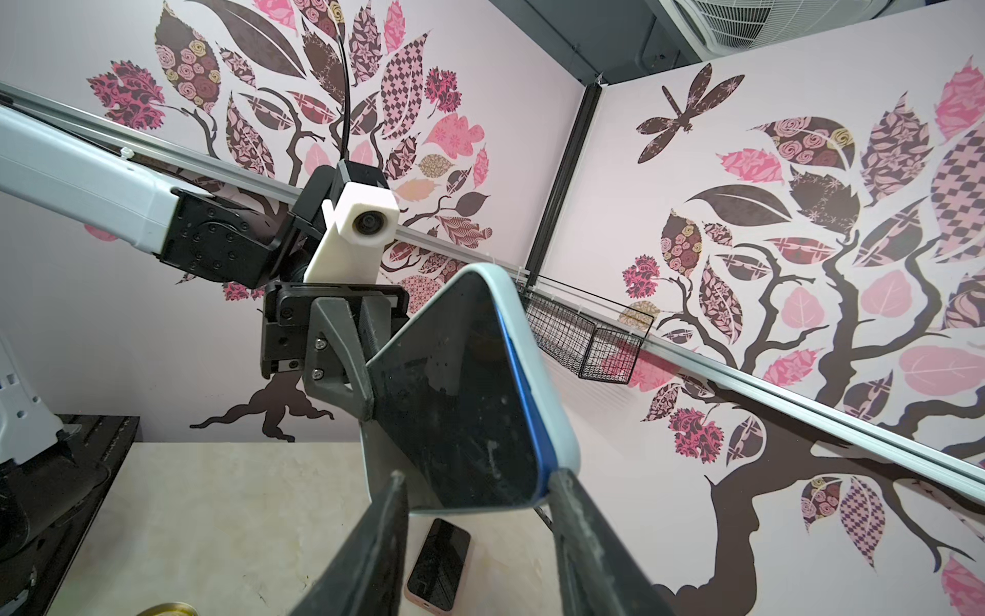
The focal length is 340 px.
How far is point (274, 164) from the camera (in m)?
0.619
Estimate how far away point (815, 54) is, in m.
0.549
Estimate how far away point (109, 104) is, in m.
0.498
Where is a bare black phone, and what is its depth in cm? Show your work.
Pixel: (439, 562)
Endpoints: (417, 558), (463, 577)
Size in pixels = √((463 − 417)² + (577 − 558)²) = 50 px
Physical size ≈ 7.5 cm
Depth = focal length × physical size / size in pixels = 340 × 7.5 / 50 = 51.0 cm
